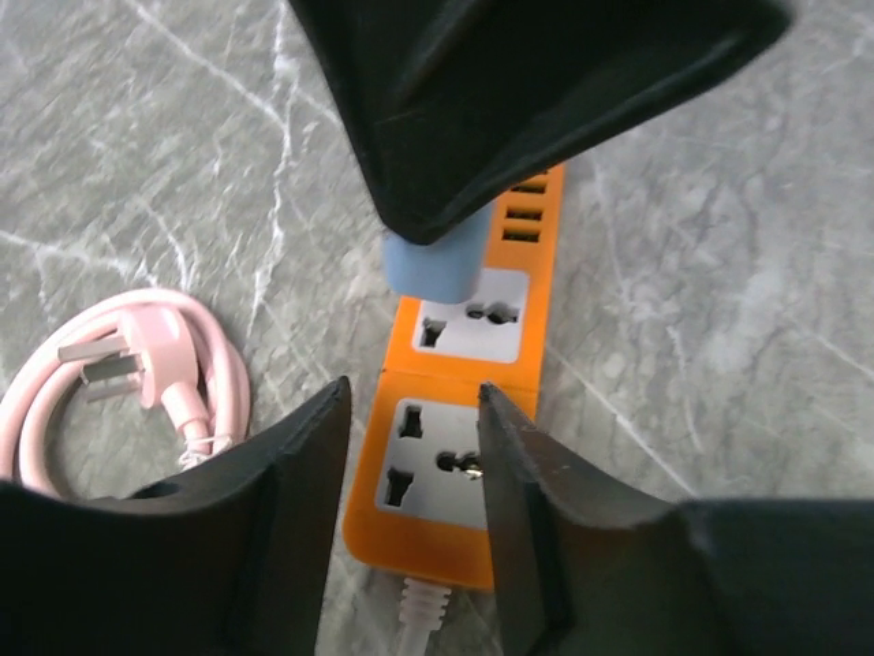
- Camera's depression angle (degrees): 62
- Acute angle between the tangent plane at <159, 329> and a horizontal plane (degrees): 19
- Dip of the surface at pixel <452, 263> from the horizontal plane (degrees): 86
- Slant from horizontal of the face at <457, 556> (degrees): 1
